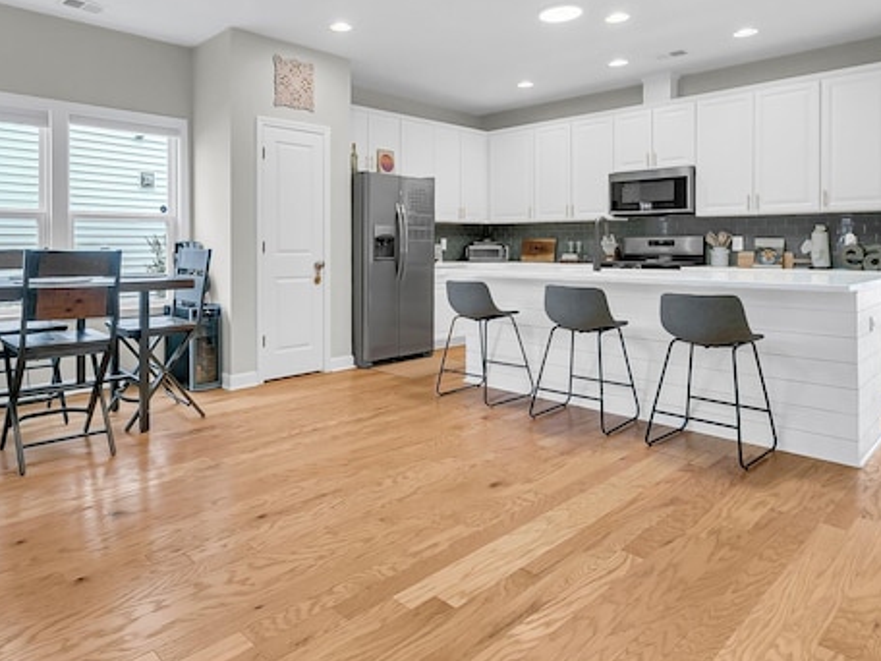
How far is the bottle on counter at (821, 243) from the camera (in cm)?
504.3
